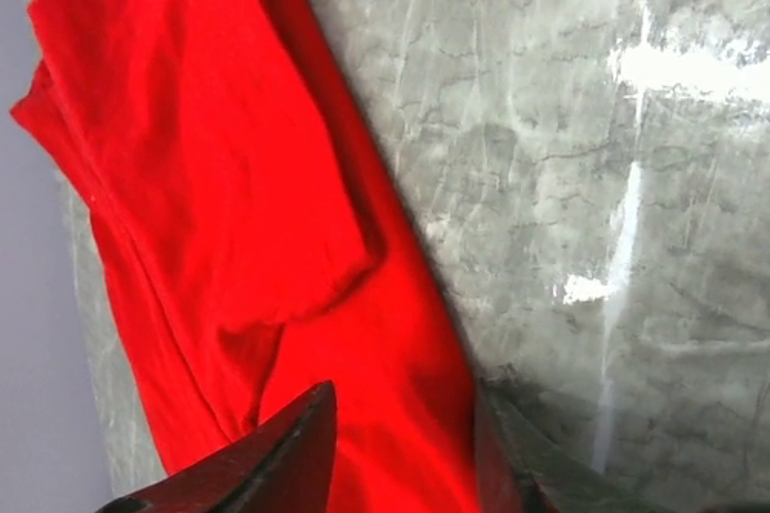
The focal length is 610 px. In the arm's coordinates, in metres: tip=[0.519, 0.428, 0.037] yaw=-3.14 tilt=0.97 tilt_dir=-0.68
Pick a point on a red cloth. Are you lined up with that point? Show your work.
Red cloth: pixel (189, 102)
Where the gripper would land if lowered straight down: (430, 387)
Gap right in the image: about -0.125 m
Gap up in the image: about 0.071 m
Image right, in the arm's axes = (cos(yaw), sin(yaw)) = (cos(-3.14), sin(-3.14)) = (-1.000, -0.002)
Image up, in the arm's axes = (-sin(yaw), cos(yaw)) = (0.002, -1.000)
Move = gap right * image right + gap up * image up = -0.125 * (-1.000, -0.002) + 0.071 * (0.002, -1.000) = (0.125, -0.071) m
New position = tip + move = (0.519, 0.428) + (0.125, -0.071) = (0.644, 0.357) m
Length of the move = sqrt(0.125^2 + (-0.071)^2) = 0.144 m
Lined up (within 0.02 m)? 0.144 >= 0.02, so no
